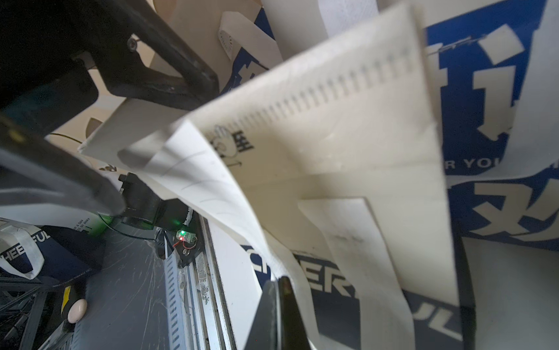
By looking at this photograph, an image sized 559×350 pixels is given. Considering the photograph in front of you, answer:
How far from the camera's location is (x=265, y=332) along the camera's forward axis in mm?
69

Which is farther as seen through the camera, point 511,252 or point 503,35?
point 511,252

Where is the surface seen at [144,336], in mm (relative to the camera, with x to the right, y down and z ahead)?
(-264, 293, 430)

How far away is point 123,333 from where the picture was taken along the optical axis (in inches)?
18.50

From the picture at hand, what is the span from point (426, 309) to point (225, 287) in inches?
13.27

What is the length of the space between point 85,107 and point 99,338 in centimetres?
64.2

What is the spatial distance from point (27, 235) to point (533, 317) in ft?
2.871

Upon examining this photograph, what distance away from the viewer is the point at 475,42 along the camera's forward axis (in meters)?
0.113

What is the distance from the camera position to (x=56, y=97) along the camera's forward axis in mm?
112

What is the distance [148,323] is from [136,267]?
0.151 meters

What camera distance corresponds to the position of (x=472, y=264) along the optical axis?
0.211 metres

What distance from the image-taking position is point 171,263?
0.465 m

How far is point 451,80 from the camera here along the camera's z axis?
13.0 cm

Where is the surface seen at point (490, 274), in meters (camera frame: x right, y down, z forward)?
(0.186, 0.082, 0.202)

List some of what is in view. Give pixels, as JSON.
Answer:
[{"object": "receipt", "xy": [222, 190]}]

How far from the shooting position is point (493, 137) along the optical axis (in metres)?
0.136

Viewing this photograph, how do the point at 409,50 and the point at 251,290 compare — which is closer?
the point at 409,50

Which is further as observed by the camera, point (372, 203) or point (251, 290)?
point (251, 290)
